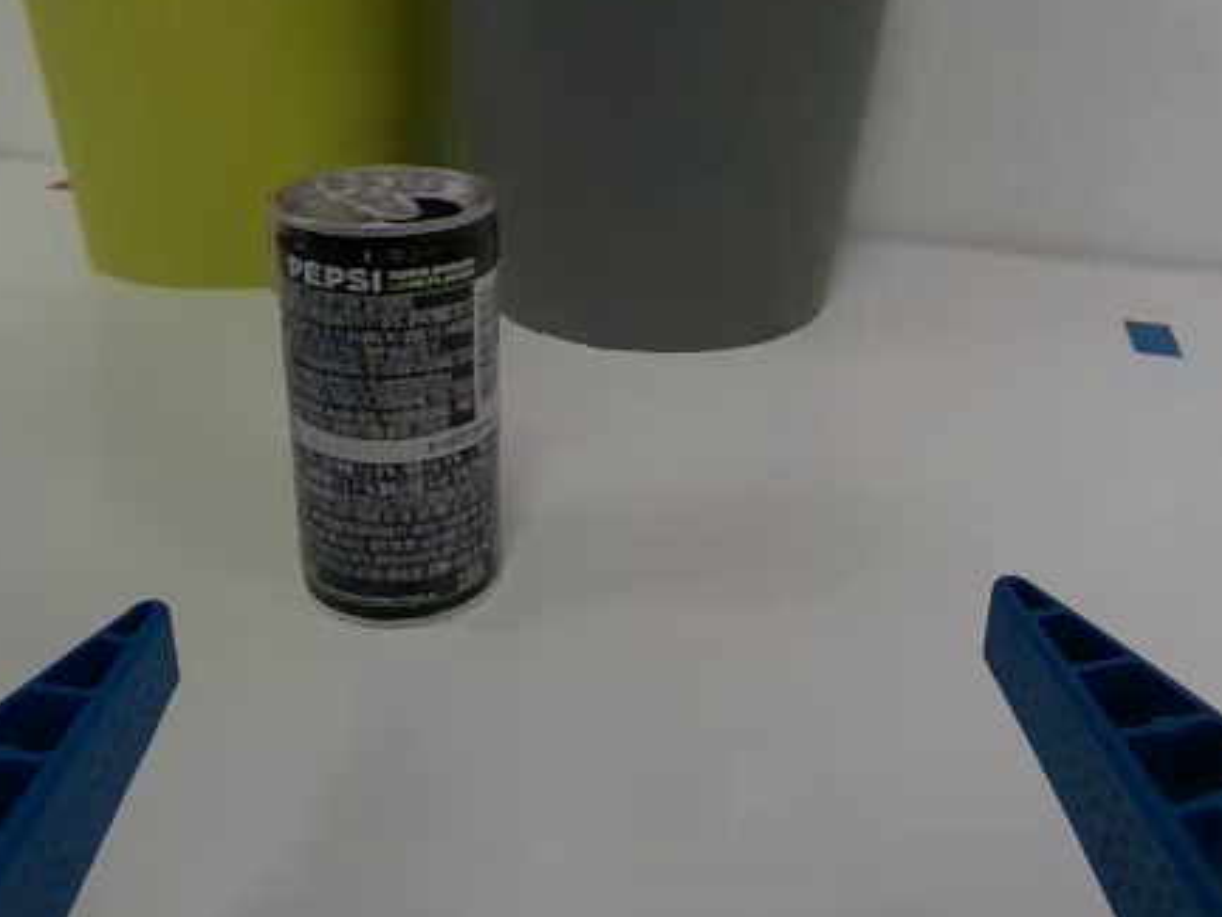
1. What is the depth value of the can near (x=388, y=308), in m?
Approximately 0.243 m
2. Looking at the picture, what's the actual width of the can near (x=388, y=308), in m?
Approximately 0.048 m
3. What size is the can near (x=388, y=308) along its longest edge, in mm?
Approximately 111 mm
